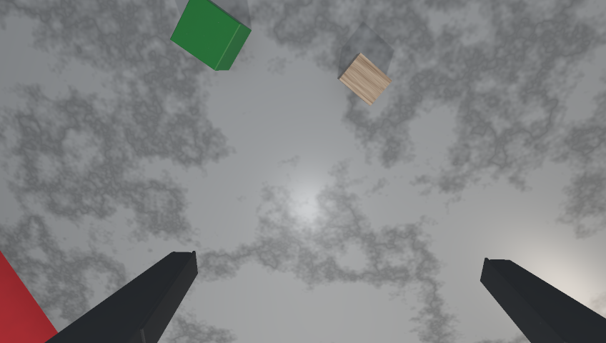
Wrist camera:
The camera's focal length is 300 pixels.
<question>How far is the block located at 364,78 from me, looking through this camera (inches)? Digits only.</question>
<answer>13.5</answer>
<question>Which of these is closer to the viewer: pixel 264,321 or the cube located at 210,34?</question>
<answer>cube located at 210,34</answer>
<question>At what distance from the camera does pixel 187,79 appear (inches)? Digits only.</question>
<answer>15.5</answer>
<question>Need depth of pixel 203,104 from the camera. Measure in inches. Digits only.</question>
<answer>15.9</answer>
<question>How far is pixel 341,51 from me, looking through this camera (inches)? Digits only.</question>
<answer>14.7</answer>
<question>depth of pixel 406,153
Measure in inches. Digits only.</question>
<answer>16.1</answer>
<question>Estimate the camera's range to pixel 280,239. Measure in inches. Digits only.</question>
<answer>18.2</answer>
